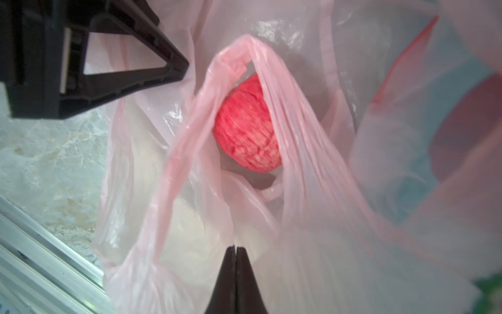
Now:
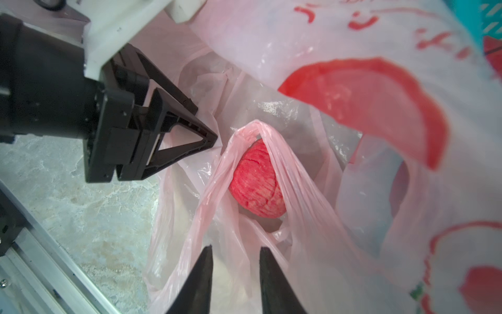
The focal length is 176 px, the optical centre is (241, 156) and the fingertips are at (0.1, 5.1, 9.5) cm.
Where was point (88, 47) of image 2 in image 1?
out of view
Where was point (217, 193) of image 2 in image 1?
[193, 143]
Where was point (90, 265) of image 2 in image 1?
[56, 225]
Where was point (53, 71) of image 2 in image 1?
out of view
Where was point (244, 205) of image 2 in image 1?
[229, 151]
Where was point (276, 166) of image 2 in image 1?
[271, 103]
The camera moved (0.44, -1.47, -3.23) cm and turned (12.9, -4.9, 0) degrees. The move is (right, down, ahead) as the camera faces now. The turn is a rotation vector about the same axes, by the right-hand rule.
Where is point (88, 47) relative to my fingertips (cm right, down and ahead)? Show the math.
Same point in image 1: out of view, so can't triangulate
Depth: about 9.9 cm
Right of the camera: about -8.6 cm
Down from the camera: about -5.8 cm
From the fingertips = (right, down, depth) - fingertips = (-8.6, -5.8, 9.9) - (0.1, 5.1, 9.5) = (-8.7, -10.9, 0.4) cm
If I closed now, would that point be between the fingertips? no
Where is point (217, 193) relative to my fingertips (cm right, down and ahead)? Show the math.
Same point in image 1: (193, 143)
Lens distortion: small, but non-square pixels can throw off triangulation
Depth: about 15.2 cm
Right of the camera: about -2.0 cm
Down from the camera: about 2.9 cm
From the fingertips = (right, down, depth) - fingertips = (-2.0, 2.9, 15.2) - (0.1, 5.1, 9.5) = (-2.1, -2.2, 5.7) cm
If I closed now, would that point be between the fingertips? no
